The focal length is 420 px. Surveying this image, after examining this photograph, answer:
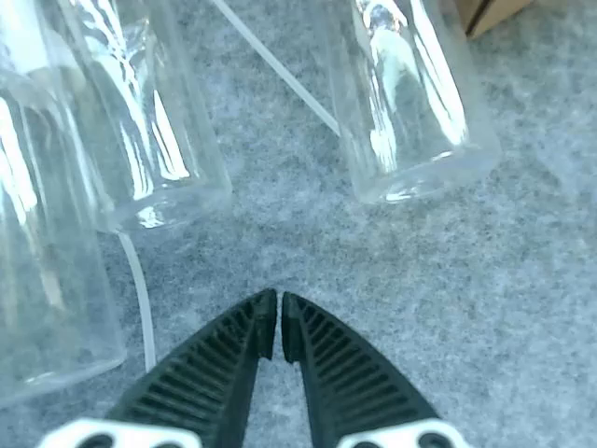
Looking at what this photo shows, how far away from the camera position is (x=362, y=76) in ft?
0.489

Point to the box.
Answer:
(490, 12)

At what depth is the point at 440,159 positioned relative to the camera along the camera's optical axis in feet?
0.470

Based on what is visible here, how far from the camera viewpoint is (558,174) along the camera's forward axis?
14.1cm

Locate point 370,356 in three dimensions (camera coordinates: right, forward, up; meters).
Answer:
(0.014, 0.099, -0.031)

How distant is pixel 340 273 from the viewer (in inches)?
5.49

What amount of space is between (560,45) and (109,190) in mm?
164

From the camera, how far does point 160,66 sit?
0.495 ft

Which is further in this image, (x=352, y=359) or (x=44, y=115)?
(x=44, y=115)

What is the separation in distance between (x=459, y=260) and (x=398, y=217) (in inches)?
0.95

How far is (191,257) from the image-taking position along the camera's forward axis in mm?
142

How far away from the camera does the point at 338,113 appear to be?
14.8cm

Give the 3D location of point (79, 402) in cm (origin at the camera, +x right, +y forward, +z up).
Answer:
(-7.4, 13.6, -5.8)

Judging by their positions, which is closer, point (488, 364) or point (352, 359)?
point (352, 359)

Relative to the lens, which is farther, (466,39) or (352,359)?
(466,39)

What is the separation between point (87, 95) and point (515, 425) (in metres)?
0.180

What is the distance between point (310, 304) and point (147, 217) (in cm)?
6.5

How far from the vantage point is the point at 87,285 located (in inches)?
5.58
